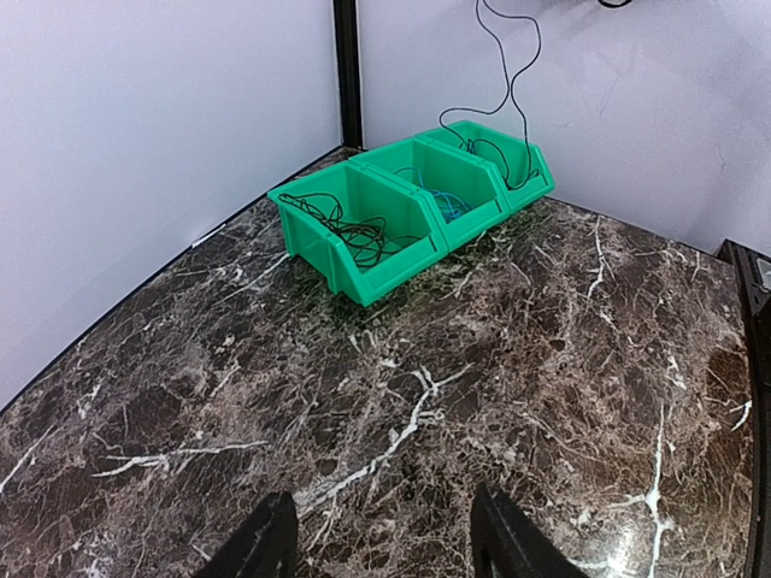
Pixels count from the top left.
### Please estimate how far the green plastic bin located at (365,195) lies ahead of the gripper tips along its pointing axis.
44.8 centimetres from the fingertips.

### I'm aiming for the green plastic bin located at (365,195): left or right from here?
left

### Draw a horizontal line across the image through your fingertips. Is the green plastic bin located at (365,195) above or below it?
The green plastic bin located at (365,195) appears above the fingertips in the image.

